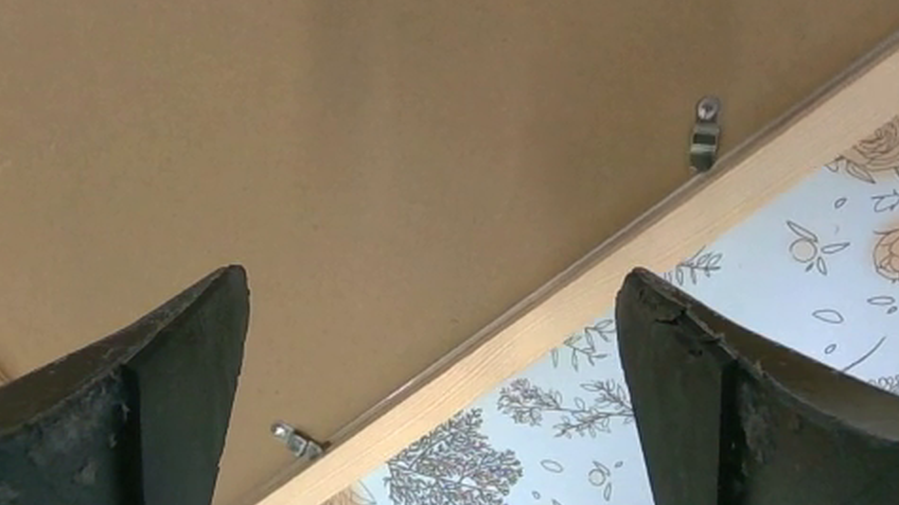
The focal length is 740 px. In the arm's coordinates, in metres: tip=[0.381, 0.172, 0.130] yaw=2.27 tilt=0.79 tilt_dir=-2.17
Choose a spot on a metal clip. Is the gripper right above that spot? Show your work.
Metal clip: at (705, 135)
Where the gripper would land: (518, 206)
Offset right in the image ≈ 0.062 m
Offset up in the image ≈ 0.025 m
Image right, in the arm's axes = (cos(yaw), sin(yaw)) = (cos(2.27), sin(2.27)) = (-0.644, 0.765)
Image up, in the arm's axes = (-sin(yaw), cos(yaw)) = (-0.765, -0.644)
Move = offset right * image right + offset up * image up = 0.062 * (-0.644, 0.765) + 0.025 * (-0.765, -0.644) = (-0.059, 0.031) m
Target = tip + move = (0.381, 0.172) + (-0.059, 0.031) = (0.322, 0.203) m
Distance to move = sqrt((-0.059)^2 + 0.031^2) = 0.067 m
Lined up (within 0.02 m)? 0.067 >= 0.02, so no
